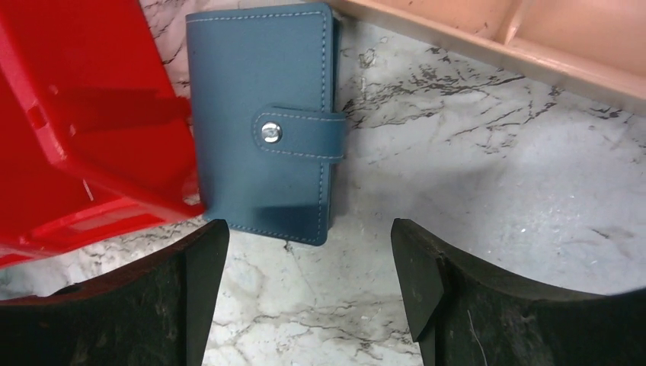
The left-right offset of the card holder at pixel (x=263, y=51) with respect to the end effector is 0.8 inches to the left.
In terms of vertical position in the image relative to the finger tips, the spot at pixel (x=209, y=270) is further down.
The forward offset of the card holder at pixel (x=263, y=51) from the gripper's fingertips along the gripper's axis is 2.1 inches.
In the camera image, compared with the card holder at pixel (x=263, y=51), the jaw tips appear lower.
